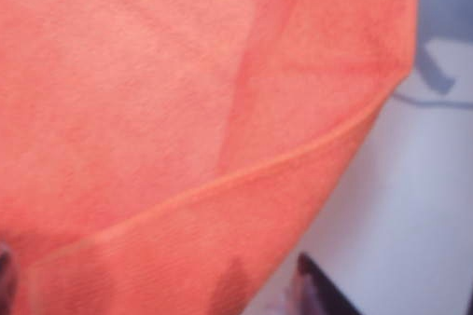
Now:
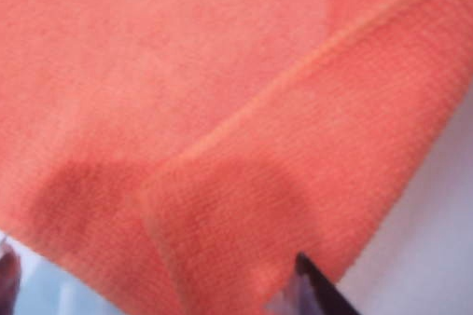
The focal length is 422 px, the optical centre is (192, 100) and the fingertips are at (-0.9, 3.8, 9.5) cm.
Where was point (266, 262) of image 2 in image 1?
out of view
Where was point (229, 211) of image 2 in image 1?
[108, 303]
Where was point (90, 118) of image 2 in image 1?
out of view
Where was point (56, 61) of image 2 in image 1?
out of view
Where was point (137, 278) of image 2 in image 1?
out of view
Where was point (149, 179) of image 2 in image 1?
[41, 261]
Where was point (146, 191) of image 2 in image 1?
[37, 270]
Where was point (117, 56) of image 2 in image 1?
[35, 139]
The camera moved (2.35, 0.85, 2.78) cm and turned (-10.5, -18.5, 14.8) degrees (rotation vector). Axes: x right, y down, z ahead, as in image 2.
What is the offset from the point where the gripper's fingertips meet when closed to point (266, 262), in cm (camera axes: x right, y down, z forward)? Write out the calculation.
Match in image 1: out of view, so can't triangulate
Depth by eye ≈ 12.7 cm
Right of the camera = (x - centre x) · depth / focal length = (266 - 192) · 12.7 / 422 = 2.2 cm
Down from the camera = (y - centre y) · depth / focal length = (262 - 100) · 12.7 / 422 = 4.9 cm
From the fingertips = (right, down, depth) - fingertips = (2.2, 4.9, 12.7) - (-0.9, 3.8, 9.5) = (3.1, 1.1, 3.2) cm
Is that point where the fingertips would close? no
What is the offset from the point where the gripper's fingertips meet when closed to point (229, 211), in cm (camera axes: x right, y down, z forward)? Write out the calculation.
Match in image 1: (108, 303)
Lens distortion: small
With the camera's turn undone = (108, 303) rotated by (10.5, 18.5, -14.8) degrees = (287, 212)
Shift in x = 287 - 229 = 58 px
Pixels from centre = 287 - 192 = 95 px
Depth = (focal length · move right - pixels from centre · move ahead) / shift = (422 · 2.35 - 95 · 2.78) / 58 = (991.7 - 264.1) / 58 = 727.6 / 58 = 12.5 cm
Right of the camera = (x - centre x) · depth / focal length = (229 - 192) · 12.5 / 422 = 1.1 cm
Down from the camera = (y - centre y) · depth / focal length = (211 - 100) · 12.5 / 422 = 3.3 cm
From the fingertips = (right, down, depth) - fingertips = (1.1, 3.3, 12.5) - (-0.9, 3.8, 9.5) = (2.0, -0.5, 3.0) cm
Is that point where the fingertips would close? no
